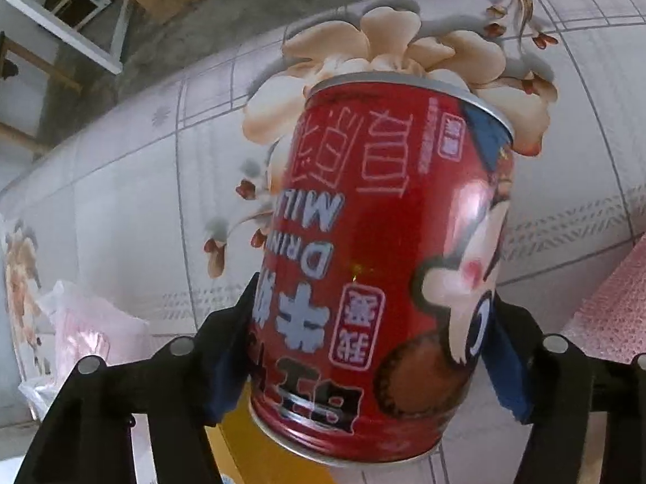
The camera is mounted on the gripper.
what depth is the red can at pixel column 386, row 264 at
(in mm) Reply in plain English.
71 mm from the camera.
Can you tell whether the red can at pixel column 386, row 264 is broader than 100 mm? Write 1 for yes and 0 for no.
0
